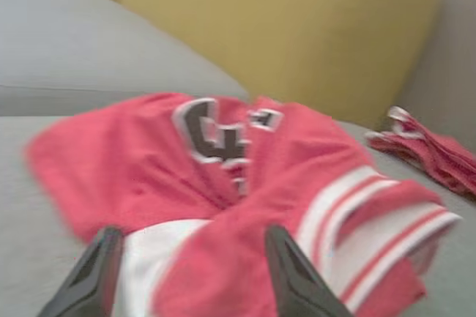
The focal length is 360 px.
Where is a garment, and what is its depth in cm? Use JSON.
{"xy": [179, 168], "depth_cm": 22.2}
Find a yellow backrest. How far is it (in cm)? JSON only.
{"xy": [303, 4], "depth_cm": 68.4}
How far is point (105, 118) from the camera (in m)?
0.251
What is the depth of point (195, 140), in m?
0.220
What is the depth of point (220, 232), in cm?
15.6
